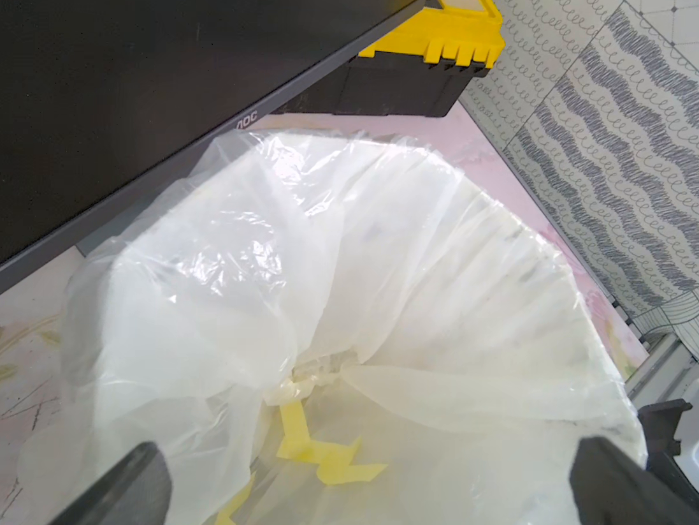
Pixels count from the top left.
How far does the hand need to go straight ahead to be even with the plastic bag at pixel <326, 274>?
About 13.2 cm, forward only.
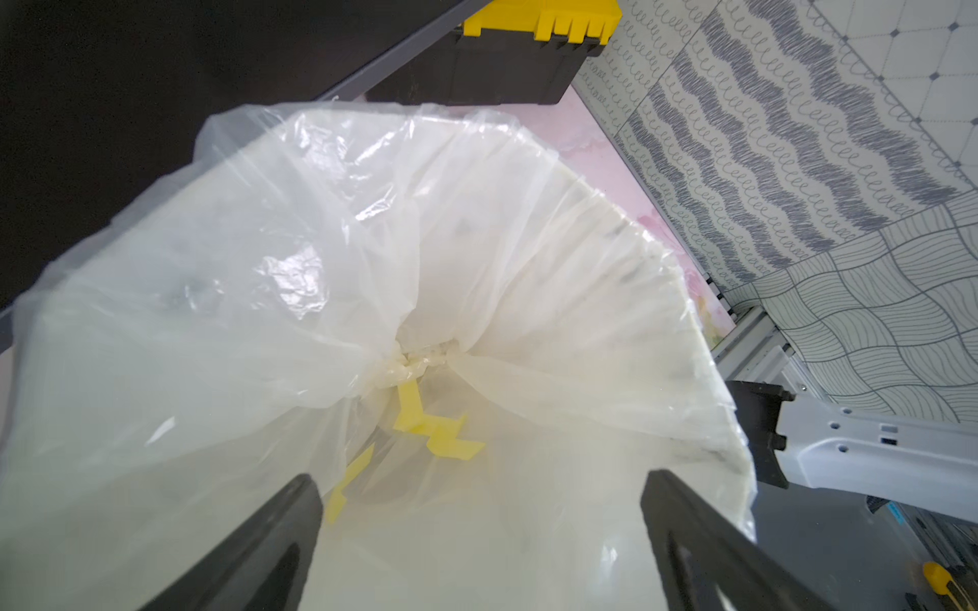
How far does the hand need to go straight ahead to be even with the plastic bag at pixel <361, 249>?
About 7.0 cm, forward only.
